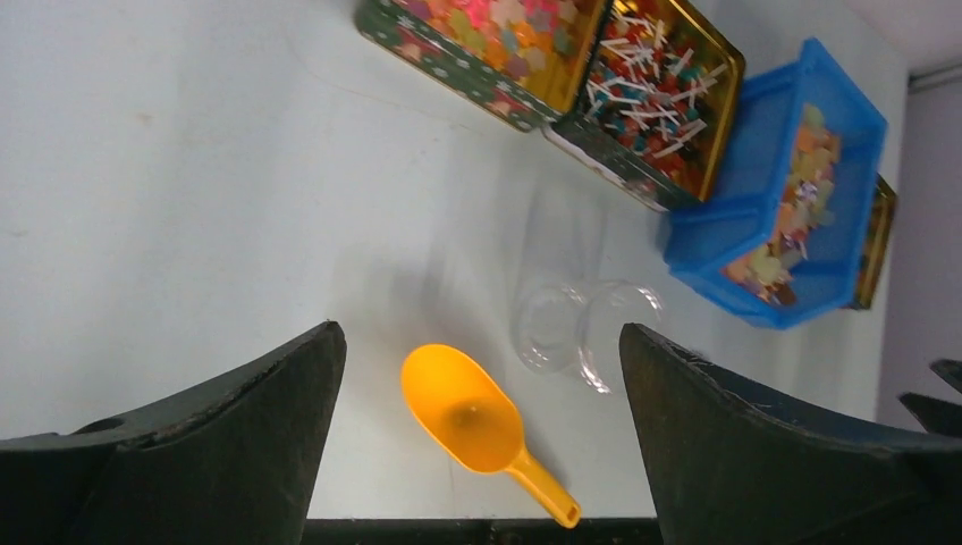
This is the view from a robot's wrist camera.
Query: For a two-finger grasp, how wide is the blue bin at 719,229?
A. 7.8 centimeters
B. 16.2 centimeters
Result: B
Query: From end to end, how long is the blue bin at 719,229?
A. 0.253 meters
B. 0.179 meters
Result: A
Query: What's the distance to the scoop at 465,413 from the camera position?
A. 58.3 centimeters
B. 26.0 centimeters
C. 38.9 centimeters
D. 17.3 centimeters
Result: C
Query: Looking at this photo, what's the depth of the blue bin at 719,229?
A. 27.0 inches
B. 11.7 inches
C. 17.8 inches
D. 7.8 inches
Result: C
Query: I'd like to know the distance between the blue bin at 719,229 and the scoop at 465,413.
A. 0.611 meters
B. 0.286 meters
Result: B
